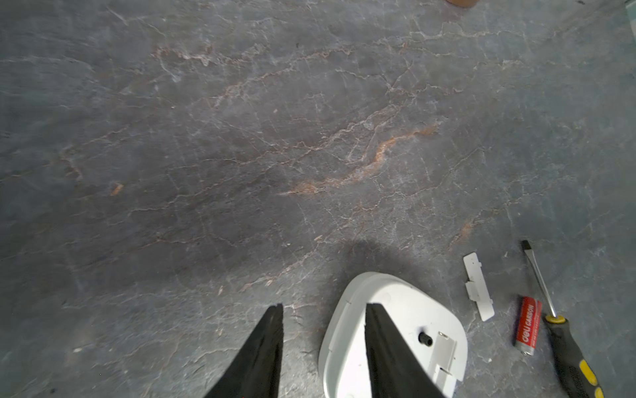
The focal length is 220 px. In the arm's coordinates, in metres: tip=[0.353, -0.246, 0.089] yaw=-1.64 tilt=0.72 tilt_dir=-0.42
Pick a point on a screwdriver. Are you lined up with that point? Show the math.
Screwdriver: at (577, 377)
Going straight down, the gripper lands at: (291, 285)
Error right in the image ~ 0.272 m
Error up in the image ~ -0.090 m
Image right, in the arm's axes = (cos(yaw), sin(yaw)) = (cos(-1.64), sin(-1.64)) = (-0.069, -0.998)
Image up, in the arm's axes = (-sin(yaw), cos(yaw)) = (0.998, -0.069)
Move = error right * image right + error up * image up = 0.272 * (-0.069, -0.998) + (-0.090) * (0.998, -0.069) = (-0.109, -0.265) m
Target = tip + move = (0.353, -0.246) + (-0.109, -0.265) = (0.244, -0.511) m
Length of the move = sqrt((-0.109)**2 + (-0.265)**2) = 0.287 m
Lined up (within 0.02 m)? 0.287 >= 0.02, so no
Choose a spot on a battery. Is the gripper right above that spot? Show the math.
Battery: at (531, 305)
Going straight down, the gripper lands at: (291, 285)
Error right in the image ~ 0.236 m
Error up in the image ~ -0.030 m
Image right, in the arm's axes = (cos(yaw), sin(yaw)) = (cos(-1.64), sin(-1.64)) = (-0.069, -0.998)
Image up, in the arm's axes = (-sin(yaw), cos(yaw)) = (0.998, -0.069)
Move = error right * image right + error up * image up = 0.236 * (-0.069, -0.998) + (-0.030) * (0.998, -0.069) = (-0.046, -0.233) m
Target = tip + move = (0.353, -0.246) + (-0.046, -0.233) = (0.307, -0.479) m
Length of the move = sqrt((-0.046)**2 + (-0.233)**2) = 0.237 m
Lined up (within 0.02 m)? 0.237 >= 0.02, so no
